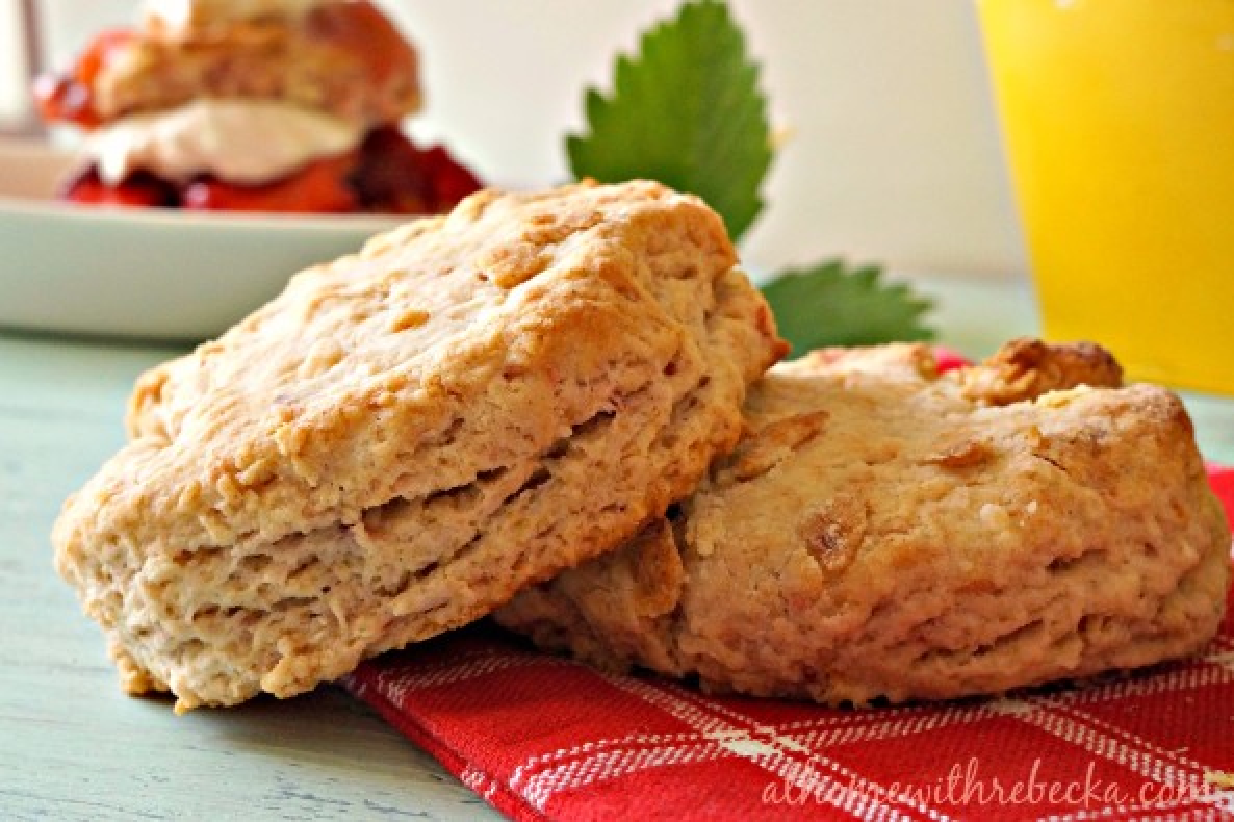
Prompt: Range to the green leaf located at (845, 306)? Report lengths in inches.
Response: That's 13 in.

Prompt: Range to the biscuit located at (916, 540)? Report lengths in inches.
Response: That's 9 in.

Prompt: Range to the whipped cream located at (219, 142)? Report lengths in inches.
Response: That's 15 in.

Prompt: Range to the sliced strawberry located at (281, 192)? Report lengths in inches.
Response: That's 15 in.

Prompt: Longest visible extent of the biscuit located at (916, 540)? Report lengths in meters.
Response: 0.07 m or so.

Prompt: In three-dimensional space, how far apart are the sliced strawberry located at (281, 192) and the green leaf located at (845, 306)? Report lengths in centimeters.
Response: That's roughly 11 cm.

